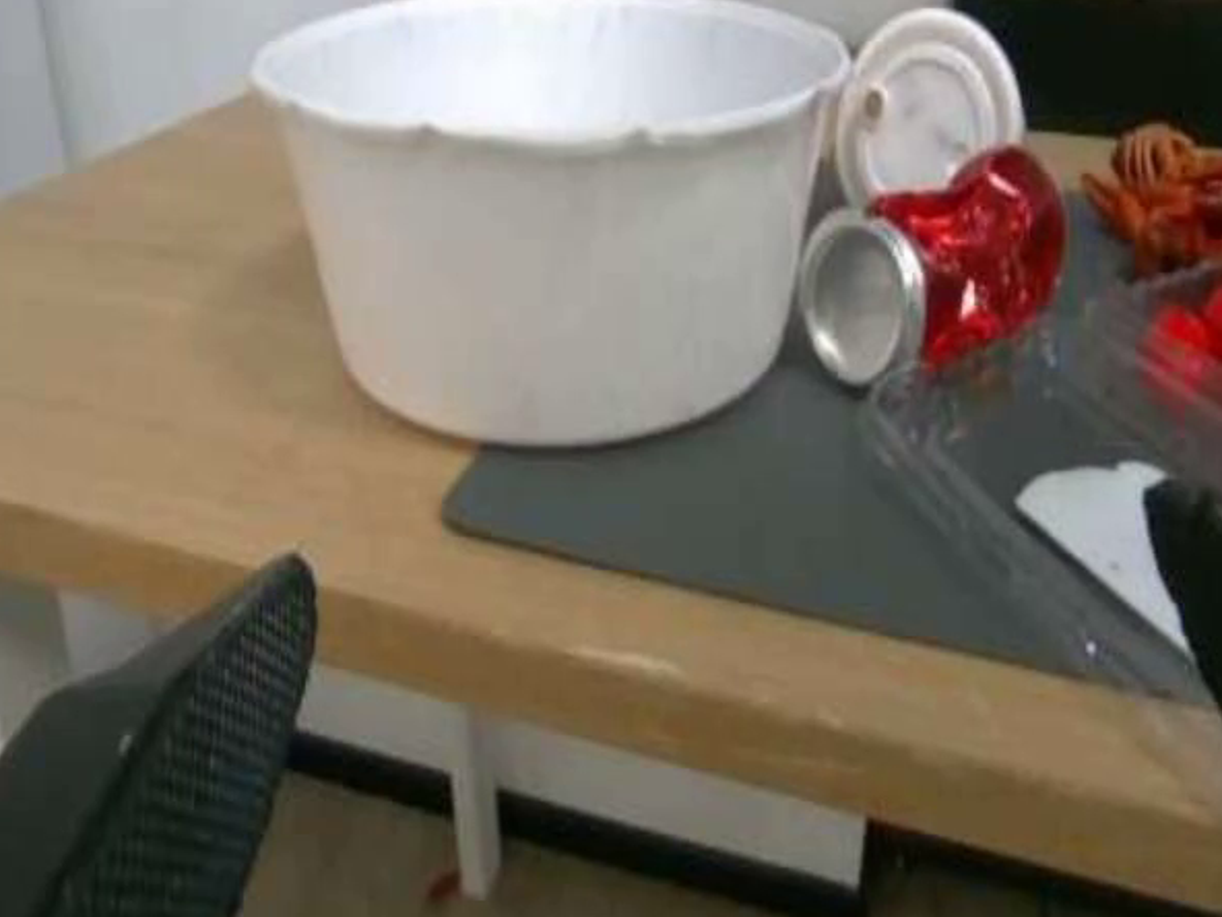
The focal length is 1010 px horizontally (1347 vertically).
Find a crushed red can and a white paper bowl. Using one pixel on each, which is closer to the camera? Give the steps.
Crushed red can: pixel (942, 271), depth ~ 38.7 cm
White paper bowl: pixel (558, 207), depth ~ 30.6 cm
Compare the depths: 30.6 < 38.7
Answer: white paper bowl
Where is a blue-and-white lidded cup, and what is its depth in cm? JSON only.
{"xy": [927, 106], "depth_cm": 47.6}
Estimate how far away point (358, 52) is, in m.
0.44
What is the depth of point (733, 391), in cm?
37.8
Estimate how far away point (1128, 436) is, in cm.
35.3
